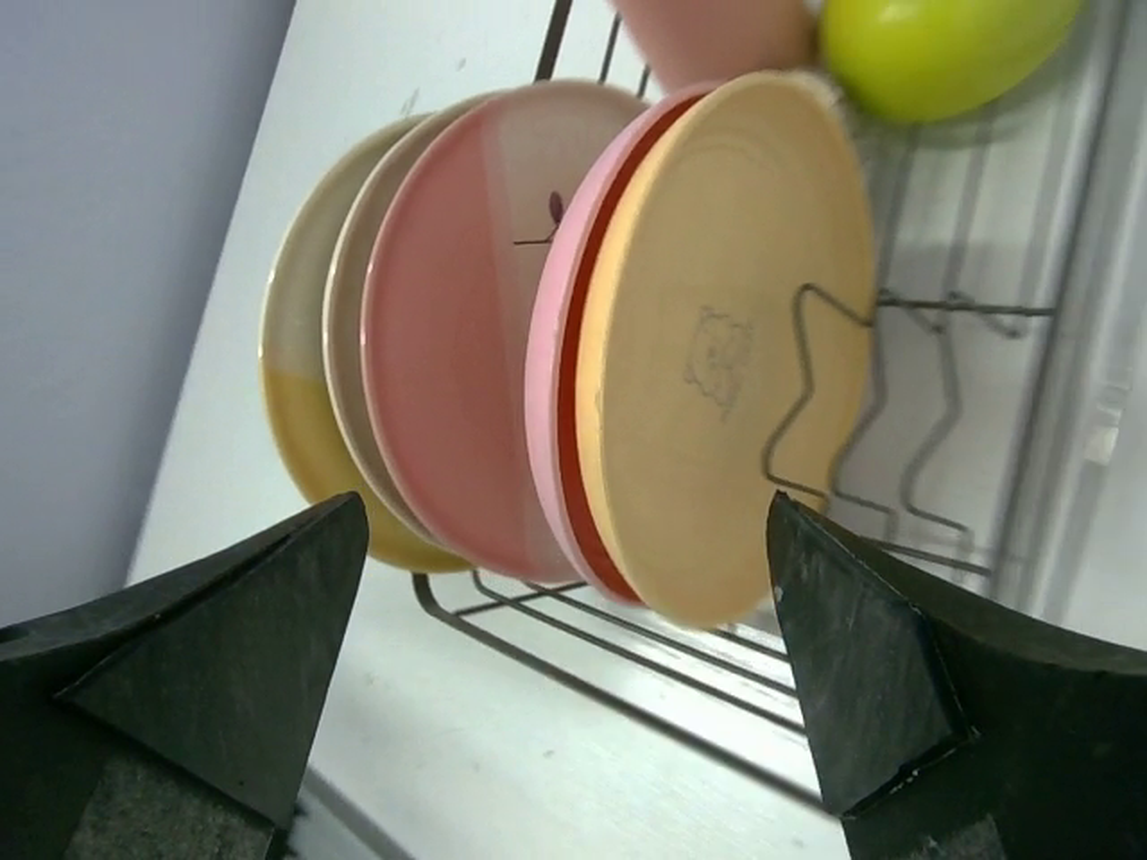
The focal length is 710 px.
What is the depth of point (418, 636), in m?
0.484
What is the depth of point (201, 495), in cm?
68.4
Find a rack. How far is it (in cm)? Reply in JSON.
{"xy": [954, 318], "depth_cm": 32.1}
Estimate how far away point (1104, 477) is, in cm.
28.0
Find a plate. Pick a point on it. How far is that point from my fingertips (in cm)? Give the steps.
Where the fingertips would meet: at (562, 513), depth ≈ 14.9 cm
Plate: at (742, 210), depth ≈ 24.5 cm
Forward = object depth - fingertip depth = 24.5 - 14.9 = 9.6 cm
Right of the fingertips ≈ 5.9 cm
Down from the fingertips ≈ -9.4 cm
Total distance = √(forward² + right² + down²) = √(9.6² + 5.9² + (-9.4)²) = 14.7 cm
